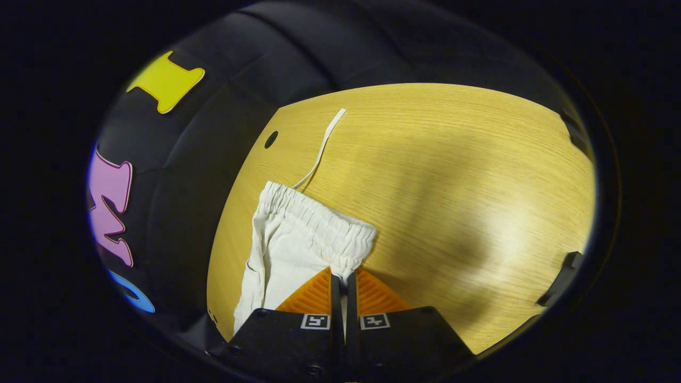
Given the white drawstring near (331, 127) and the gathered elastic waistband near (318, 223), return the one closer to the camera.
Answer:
The gathered elastic waistband.
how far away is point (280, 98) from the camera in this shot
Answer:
Approx. 48.3 centimetres.
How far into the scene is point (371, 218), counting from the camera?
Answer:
Approx. 16.4 centimetres.
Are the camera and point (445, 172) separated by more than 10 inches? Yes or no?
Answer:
No.
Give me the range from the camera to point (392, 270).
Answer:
Approx. 13.2 centimetres.
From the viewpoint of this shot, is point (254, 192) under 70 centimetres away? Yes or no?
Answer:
Yes.
